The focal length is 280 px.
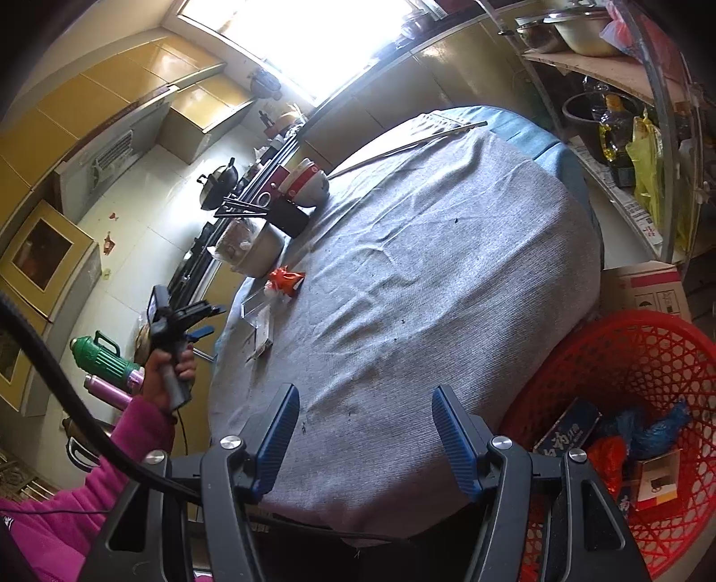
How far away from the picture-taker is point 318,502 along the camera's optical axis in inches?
8.54

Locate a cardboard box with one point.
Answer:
[649, 291]

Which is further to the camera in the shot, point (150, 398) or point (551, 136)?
point (150, 398)

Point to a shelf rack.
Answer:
(626, 90)

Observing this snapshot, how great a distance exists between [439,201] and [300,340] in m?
0.268

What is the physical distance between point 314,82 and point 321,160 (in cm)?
84.3

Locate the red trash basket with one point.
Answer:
(640, 358)

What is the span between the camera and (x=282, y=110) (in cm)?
162.4

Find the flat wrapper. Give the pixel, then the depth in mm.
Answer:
(264, 334), 461 mm

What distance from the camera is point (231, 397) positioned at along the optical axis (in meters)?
0.481

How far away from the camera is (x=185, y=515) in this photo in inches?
1.99

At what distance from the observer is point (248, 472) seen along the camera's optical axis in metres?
0.067

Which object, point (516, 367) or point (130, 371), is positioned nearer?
point (516, 367)

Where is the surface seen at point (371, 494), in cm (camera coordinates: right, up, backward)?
(0.7, -14.4, -18.7)

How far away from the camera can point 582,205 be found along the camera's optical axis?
0.172 m

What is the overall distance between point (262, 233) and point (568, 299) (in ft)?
2.166

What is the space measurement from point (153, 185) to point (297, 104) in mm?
1238

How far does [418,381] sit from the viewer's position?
21.6 cm

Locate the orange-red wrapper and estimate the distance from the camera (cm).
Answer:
(284, 280), 47.3 cm

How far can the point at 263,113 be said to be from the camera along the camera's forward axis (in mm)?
1623

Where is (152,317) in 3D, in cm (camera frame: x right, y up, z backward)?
(-36.8, -0.4, -38.1)

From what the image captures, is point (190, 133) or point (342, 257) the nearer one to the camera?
point (342, 257)
